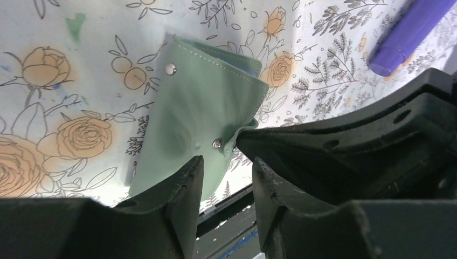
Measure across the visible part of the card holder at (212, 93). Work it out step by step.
Actual span ~ 6.3 cm
Edges: (149, 115), (237, 135)
Span in the image = sqrt((237 - 149)**2 + (135 - 115)**2) = 90 px
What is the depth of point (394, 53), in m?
0.248
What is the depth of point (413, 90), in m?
0.098
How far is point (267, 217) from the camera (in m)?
0.089
